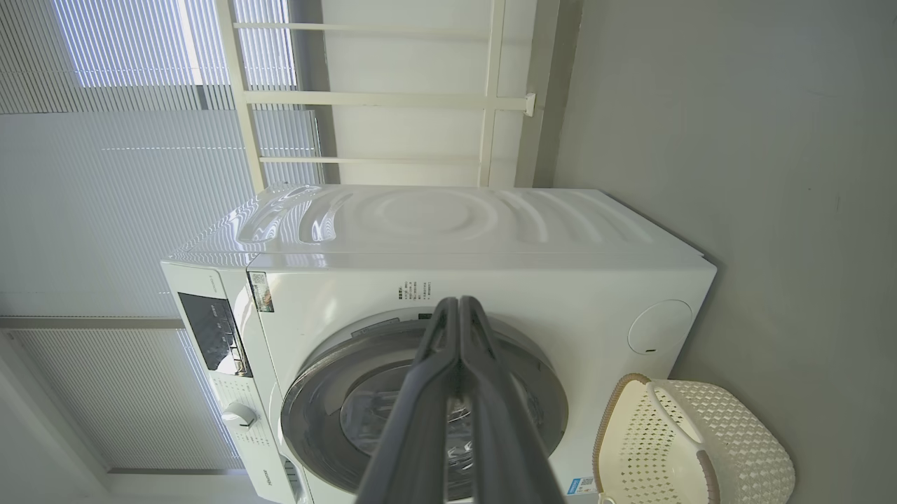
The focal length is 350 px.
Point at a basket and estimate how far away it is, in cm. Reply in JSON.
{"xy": [735, 433], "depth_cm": 39.0}
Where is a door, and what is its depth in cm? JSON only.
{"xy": [329, 392], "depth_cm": 50.4}
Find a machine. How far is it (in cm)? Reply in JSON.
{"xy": [490, 232], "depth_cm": 53.0}
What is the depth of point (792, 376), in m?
0.394
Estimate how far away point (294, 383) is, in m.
0.487
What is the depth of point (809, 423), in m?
0.371
